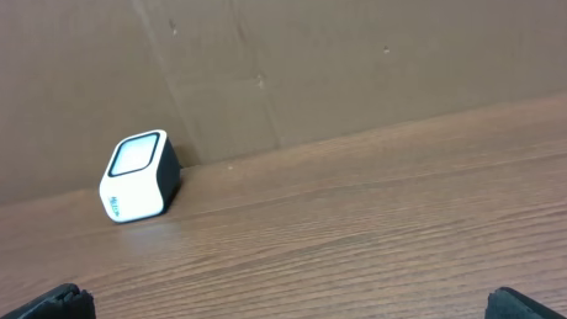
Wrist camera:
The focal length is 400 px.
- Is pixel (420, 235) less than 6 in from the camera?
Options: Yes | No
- No
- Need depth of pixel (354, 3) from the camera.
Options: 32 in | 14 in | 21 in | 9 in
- 21 in
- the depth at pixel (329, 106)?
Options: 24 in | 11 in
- 24 in
